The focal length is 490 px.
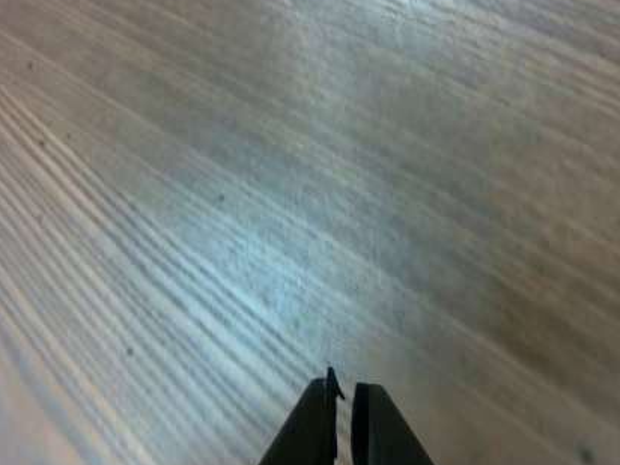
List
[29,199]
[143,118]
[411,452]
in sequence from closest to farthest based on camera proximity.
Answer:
[411,452]
[143,118]
[29,199]

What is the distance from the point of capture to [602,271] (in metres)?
0.098

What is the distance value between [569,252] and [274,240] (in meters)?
0.080

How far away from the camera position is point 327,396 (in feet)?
0.273

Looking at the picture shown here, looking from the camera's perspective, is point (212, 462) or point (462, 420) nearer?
point (462, 420)

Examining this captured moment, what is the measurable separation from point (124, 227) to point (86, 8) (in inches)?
3.11

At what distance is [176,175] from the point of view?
0.165 meters

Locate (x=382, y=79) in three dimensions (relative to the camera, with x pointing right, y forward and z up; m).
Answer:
(0.018, 0.120, 0.038)

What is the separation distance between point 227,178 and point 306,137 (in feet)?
0.103

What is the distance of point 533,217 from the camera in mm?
105

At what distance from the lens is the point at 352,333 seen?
136 millimetres

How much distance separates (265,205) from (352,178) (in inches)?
1.21

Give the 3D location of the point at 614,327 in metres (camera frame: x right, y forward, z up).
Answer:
(0.065, 0.099, -0.020)

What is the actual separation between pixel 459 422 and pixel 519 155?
68 millimetres

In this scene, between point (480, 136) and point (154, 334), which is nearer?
point (480, 136)

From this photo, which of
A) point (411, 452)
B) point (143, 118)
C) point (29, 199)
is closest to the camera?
point (411, 452)

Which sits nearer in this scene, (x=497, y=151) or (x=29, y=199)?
(x=497, y=151)

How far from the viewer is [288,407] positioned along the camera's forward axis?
15.3cm

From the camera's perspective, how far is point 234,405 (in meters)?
0.166

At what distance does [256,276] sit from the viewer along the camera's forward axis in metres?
0.152

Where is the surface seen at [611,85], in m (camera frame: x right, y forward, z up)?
(0.061, 0.092, 0.030)

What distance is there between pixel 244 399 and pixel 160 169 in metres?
0.081

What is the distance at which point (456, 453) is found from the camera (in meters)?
0.124
